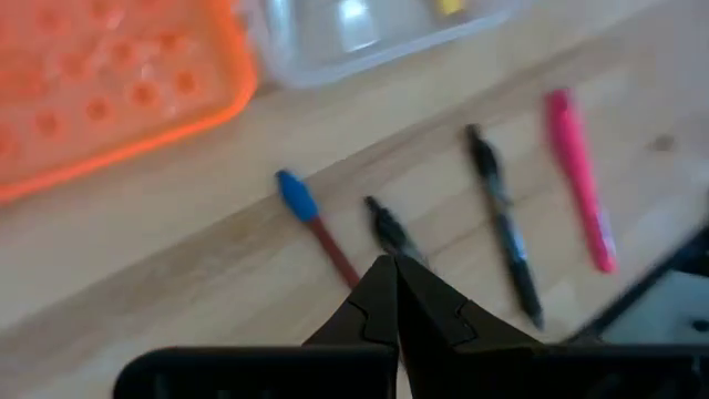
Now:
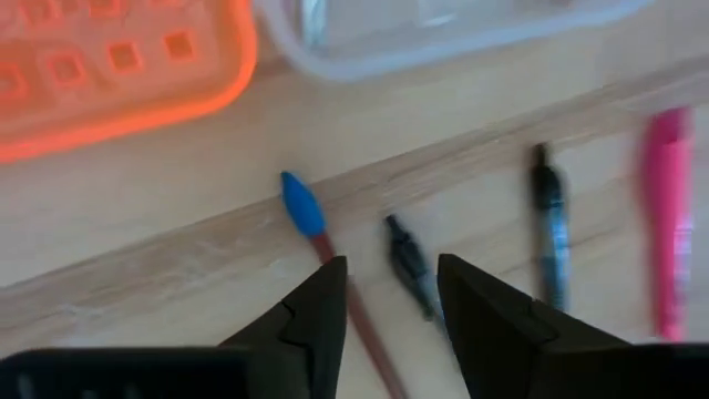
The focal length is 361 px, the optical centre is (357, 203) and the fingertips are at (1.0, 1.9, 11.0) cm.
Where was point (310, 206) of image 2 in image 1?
[304, 197]
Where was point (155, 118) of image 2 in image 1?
[172, 139]
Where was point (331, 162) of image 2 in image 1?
[314, 159]
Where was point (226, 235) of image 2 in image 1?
[238, 232]
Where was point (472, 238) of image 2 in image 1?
[437, 208]
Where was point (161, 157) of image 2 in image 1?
[177, 172]
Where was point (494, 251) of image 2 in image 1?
[455, 216]
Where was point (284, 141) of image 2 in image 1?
[276, 146]
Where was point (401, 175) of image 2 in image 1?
[372, 163]
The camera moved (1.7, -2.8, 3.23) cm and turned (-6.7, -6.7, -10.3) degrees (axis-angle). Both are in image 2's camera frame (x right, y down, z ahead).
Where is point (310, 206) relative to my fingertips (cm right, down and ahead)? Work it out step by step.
Same point in image 1: (304, 197)
Lens distortion: small
Without the rotation = (304, 197) rotated by (6.7, 6.7, 10.3) degrees = (352, 149)
Disparity in y = 149 - 206 = -57 px
Pixels from centre = 149 - 203 = -54 px
Depth = (focal length * move down - pixels from centre * move ahead) / disparity = (361 * (-2.8) - (-54) * 3.23) / (-57) = (-1010.8 - (-174.42)) / (-57) = -836.38 / (-57) = 14.7 cm
Right of the camera = (x - centre x) * depth / focal length = (310 - 357) * 14.7 / 361 = -1.9 cm
Down from the camera = (y - centre y) * depth / focal length = (206 - 203) * 14.7 / 361 = 0.1 cm
Offset = (right, down, depth) - fingertips = (-1.9, 0.1, 14.7) - (1.0, 1.9, 11.0) = (-2.9, -1.8, 3.7) cm
Would the fingertips close on that exact spot? no
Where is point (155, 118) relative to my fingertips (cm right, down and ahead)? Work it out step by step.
Same point in image 1: (172, 139)
Lens distortion: small
Without the rotation = (172, 139) rotated by (6.7, 6.7, 10.3) degrees = (235, 71)
Disparity in x = 235 - 155 = 80 px
Pixels from centre = 235 - 357 = -122 px
Depth = (focal length * move right - pixels from centre * move ahead) / disparity = (361 * 1.7 - (-122) * 3.23) / 80 = (613.7 - (-394.06)) / 80 = 1007.76 / 80 = 12.6 cm
Right of the camera = (x - centre x) * depth / focal length = (155 - 357) * 12.6 / 361 = -7.1 cm
Down from the camera = (y - centre y) * depth / focal length = (118 - 203) * 12.6 / 361 = -3.0 cm
Offset = (right, down, depth) - fingertips = (-7.1, -3.0, 12.6) - (1.0, 1.9, 11.0) = (-8.1, -4.9, 1.6) cm
Would the fingertips close on that exact spot? no
